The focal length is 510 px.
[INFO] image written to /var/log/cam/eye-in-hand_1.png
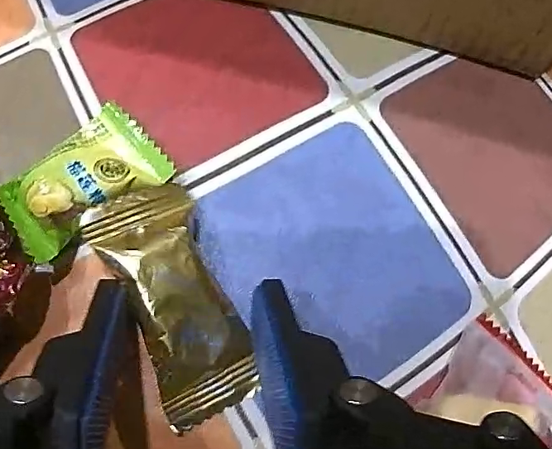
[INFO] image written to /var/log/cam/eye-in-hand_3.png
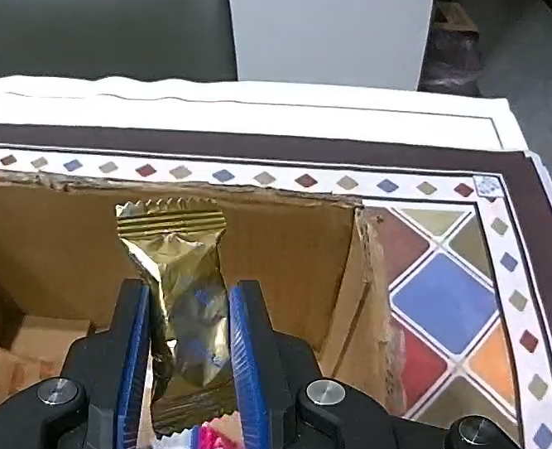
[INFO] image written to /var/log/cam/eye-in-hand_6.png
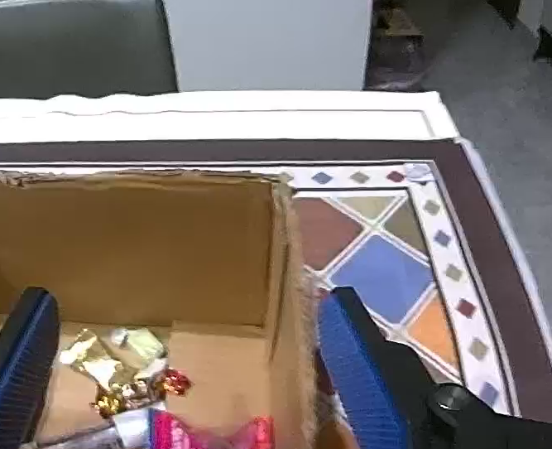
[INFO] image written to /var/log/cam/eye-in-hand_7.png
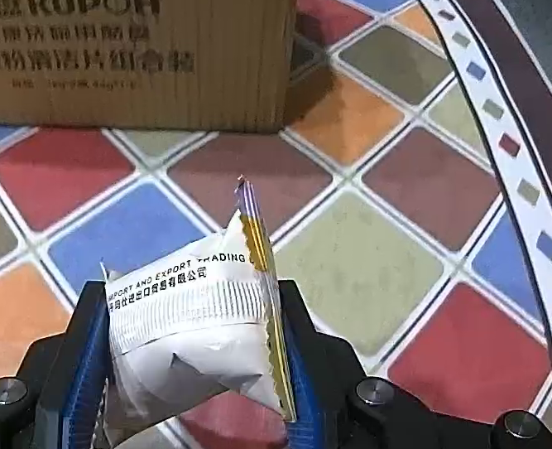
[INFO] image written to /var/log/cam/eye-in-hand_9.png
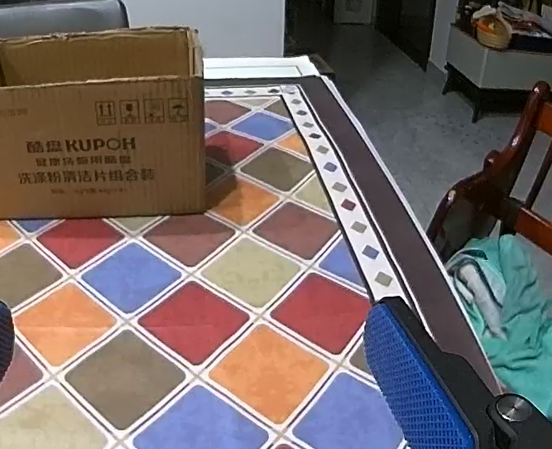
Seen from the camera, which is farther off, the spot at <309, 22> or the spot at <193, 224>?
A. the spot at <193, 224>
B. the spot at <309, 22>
B. the spot at <309, 22>
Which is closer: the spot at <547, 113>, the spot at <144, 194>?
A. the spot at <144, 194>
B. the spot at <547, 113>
A. the spot at <144, 194>
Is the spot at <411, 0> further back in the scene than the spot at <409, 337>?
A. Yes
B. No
A. Yes
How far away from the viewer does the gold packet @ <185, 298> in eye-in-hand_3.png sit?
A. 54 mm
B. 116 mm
B. 116 mm
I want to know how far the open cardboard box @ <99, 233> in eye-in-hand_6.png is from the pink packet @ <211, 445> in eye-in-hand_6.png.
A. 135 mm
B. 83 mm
A. 135 mm
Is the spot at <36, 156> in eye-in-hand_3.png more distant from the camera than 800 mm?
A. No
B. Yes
A. No
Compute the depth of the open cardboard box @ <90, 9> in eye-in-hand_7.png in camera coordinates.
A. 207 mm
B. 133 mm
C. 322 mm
A. 207 mm
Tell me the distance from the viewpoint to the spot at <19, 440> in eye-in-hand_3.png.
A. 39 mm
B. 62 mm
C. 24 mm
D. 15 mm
B. 62 mm
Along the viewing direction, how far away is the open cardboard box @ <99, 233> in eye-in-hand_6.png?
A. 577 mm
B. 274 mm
B. 274 mm
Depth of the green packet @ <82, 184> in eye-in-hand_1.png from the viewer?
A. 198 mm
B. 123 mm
B. 123 mm
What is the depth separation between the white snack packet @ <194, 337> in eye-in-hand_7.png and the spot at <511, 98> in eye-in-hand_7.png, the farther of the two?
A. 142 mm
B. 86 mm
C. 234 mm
C. 234 mm
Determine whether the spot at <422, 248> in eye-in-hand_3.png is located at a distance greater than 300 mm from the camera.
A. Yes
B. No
A. Yes
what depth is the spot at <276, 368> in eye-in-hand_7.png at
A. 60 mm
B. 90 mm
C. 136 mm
B. 90 mm
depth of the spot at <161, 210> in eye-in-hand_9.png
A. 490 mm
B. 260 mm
A. 490 mm
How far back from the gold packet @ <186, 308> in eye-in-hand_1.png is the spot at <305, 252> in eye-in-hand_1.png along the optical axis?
20 mm
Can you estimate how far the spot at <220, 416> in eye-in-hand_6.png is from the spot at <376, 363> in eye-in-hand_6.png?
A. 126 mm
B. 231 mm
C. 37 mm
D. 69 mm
B. 231 mm
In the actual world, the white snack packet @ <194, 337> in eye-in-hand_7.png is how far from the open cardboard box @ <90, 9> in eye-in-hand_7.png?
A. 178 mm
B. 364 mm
A. 178 mm
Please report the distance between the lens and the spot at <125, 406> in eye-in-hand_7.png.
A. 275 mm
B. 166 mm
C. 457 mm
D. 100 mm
D. 100 mm
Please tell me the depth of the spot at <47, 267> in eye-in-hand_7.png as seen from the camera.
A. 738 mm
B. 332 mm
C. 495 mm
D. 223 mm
D. 223 mm
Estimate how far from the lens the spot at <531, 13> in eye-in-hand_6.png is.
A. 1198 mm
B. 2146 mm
B. 2146 mm
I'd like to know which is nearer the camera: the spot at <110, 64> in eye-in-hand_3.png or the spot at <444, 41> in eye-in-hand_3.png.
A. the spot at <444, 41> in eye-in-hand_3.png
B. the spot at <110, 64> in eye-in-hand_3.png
B. the spot at <110, 64> in eye-in-hand_3.png
